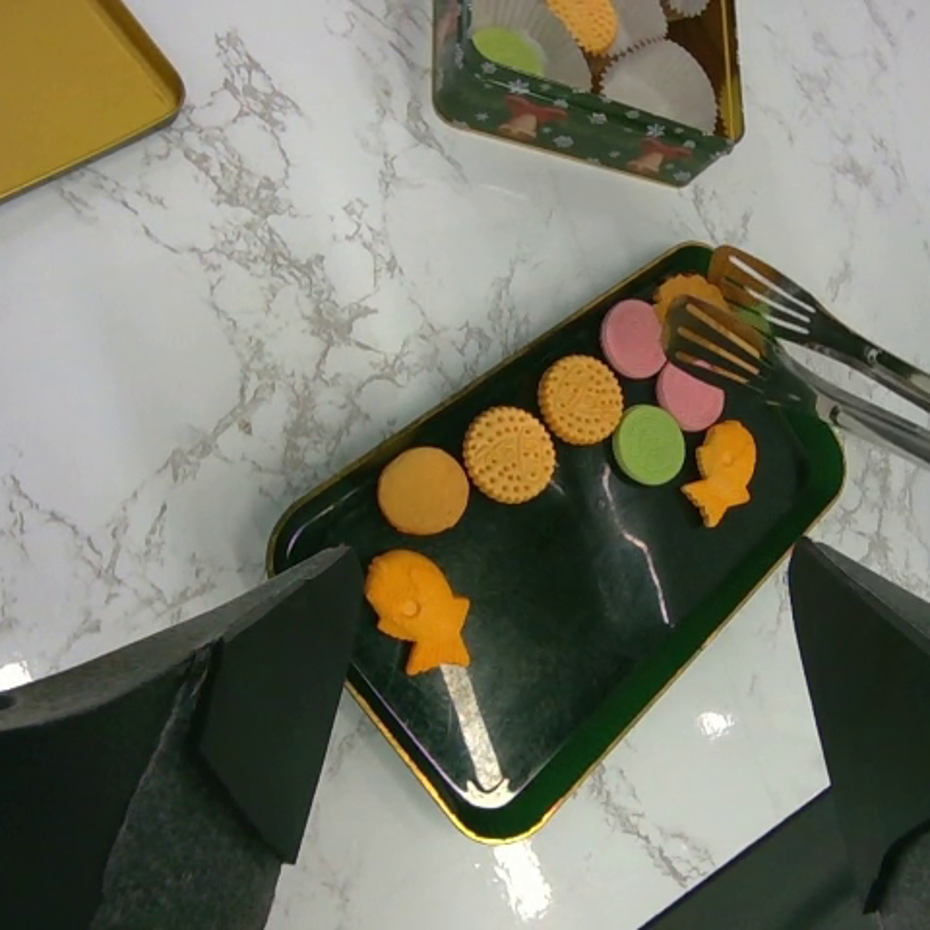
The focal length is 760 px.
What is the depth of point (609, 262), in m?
0.441
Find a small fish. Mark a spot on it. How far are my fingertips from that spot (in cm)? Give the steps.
Where the fingertips would meet: at (570, 563), depth: about 14.9 cm
Small fish: at (729, 450), depth: about 43.4 cm
Forward = object depth - fingertip depth = 43.4 - 14.9 = 28.5 cm
Right of the fingertips: about 8.8 cm
Down from the fingertips: about -2.9 cm
Distance = sqrt(forward^2 + right^2 + down^2) = sqrt(28.5^2 + 8.8^2 + (-2.9)^2) = 30.0 cm
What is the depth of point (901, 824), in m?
0.097
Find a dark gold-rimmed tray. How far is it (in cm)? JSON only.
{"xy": [599, 582], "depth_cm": 39.9}
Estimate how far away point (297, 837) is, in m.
0.117
